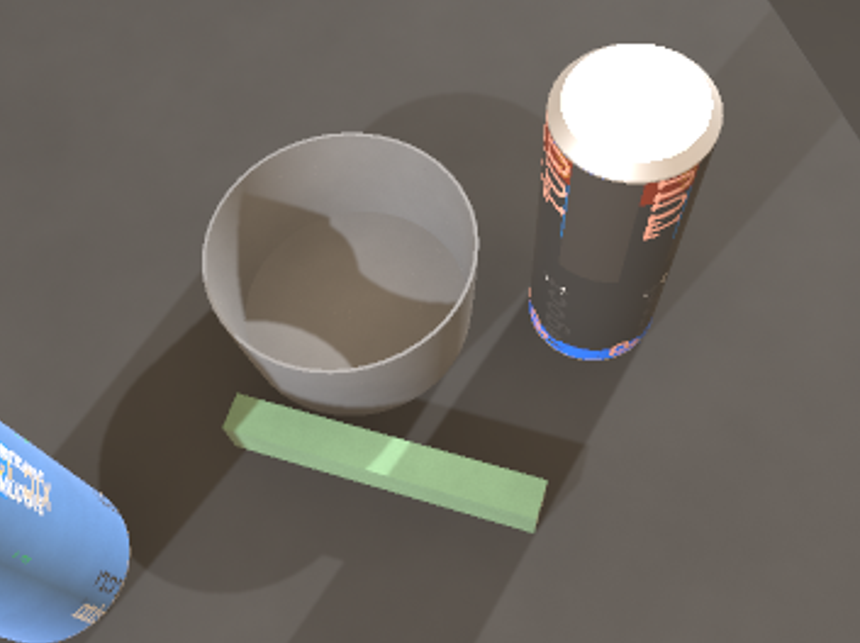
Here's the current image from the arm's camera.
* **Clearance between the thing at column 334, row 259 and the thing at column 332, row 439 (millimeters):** 7
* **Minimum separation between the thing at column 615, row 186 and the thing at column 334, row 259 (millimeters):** 22
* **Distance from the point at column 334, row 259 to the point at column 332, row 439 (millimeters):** 97
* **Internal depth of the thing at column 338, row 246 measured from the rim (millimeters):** 50
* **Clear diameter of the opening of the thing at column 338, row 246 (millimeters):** 108
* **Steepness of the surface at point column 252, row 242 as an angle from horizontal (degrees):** 85
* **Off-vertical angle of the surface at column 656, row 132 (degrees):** 90
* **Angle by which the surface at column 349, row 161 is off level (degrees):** 86
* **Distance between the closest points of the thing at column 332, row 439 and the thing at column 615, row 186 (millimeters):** 61
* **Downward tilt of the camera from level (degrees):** 62
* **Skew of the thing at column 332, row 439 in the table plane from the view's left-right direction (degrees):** 17
